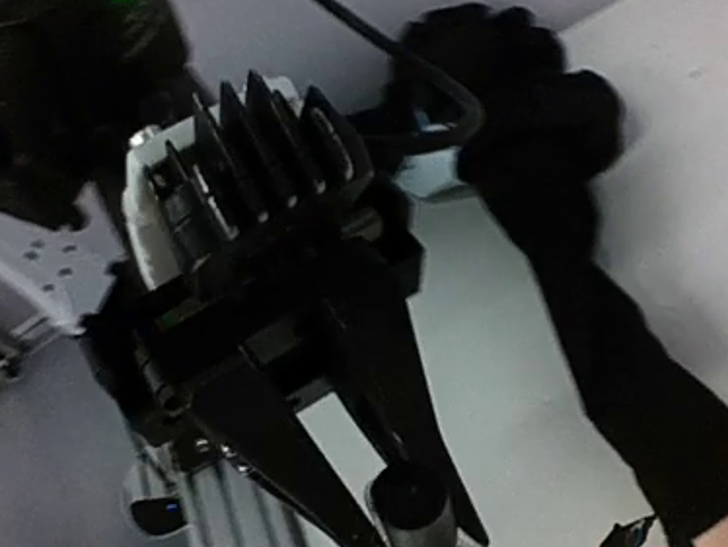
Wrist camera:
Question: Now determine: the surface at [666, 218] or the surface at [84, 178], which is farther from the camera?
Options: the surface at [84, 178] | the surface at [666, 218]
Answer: the surface at [666, 218]

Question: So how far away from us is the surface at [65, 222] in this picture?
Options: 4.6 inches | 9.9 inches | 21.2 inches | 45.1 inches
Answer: 9.9 inches

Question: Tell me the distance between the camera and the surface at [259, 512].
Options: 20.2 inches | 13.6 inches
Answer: 20.2 inches

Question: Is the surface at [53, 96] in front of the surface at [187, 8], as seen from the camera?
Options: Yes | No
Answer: Yes

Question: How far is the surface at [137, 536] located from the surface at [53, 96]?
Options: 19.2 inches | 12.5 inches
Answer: 19.2 inches

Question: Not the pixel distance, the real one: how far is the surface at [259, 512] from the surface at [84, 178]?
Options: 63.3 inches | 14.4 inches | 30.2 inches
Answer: 14.4 inches

